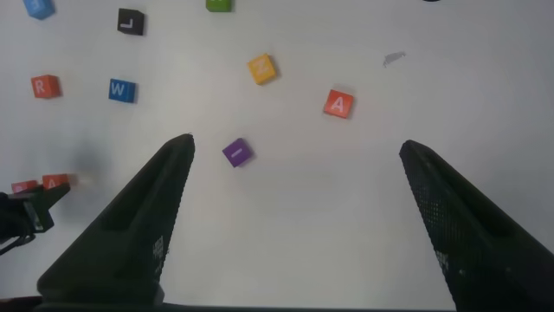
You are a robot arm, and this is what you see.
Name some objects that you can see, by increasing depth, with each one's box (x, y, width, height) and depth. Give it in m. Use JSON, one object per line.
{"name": "red cube", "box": [324, 90, 30, 29], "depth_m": 0.354}
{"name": "yellow cube", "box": [248, 54, 28, 31], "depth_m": 0.363}
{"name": "black cube", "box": [118, 9, 27, 27], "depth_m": 0.380}
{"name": "purple cube", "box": [222, 138, 31, 29], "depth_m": 0.381}
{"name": "blue cube", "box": [109, 79, 27, 24], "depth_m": 0.396}
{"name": "red cube", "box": [31, 75, 30, 24], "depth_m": 0.413}
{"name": "red cube", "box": [42, 174, 27, 16], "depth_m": 0.419}
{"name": "red cube", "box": [11, 180, 27, 14], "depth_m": 0.442}

